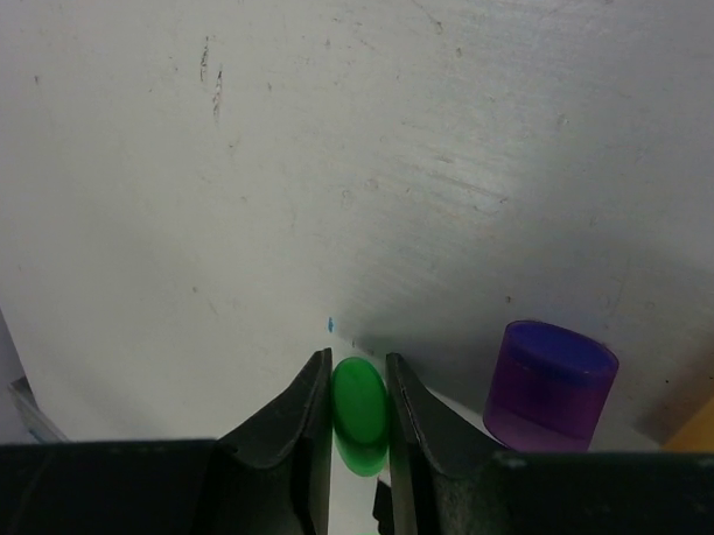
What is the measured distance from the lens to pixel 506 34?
0.09 metres

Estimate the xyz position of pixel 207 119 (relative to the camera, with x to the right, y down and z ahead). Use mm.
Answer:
(-51, -51, 158)

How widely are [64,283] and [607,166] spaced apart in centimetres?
32.4

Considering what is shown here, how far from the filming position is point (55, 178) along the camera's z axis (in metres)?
0.25

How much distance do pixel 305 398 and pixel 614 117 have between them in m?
0.09

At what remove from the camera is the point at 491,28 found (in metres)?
0.10

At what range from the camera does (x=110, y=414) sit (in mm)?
358

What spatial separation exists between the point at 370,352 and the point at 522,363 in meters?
0.06

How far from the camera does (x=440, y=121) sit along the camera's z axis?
0.11 m

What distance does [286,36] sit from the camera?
0.13 metres

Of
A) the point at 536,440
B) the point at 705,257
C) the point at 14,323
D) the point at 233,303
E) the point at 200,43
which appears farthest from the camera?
the point at 14,323

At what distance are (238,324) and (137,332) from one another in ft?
0.34

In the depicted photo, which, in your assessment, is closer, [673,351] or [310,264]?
[673,351]

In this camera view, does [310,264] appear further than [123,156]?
No

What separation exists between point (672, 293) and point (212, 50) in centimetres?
14.3

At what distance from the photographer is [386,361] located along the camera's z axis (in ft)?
0.47

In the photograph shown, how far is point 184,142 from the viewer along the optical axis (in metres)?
0.17

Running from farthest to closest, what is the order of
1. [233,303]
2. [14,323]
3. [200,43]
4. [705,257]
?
[14,323] > [233,303] > [200,43] > [705,257]

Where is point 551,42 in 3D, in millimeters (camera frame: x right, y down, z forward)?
(39, -45, 90)

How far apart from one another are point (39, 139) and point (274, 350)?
17.5 centimetres

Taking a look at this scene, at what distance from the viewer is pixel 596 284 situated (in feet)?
0.34

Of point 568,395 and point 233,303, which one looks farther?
point 233,303

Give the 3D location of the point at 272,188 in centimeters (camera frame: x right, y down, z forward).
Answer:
(-2.8, -2.6, 15.3)
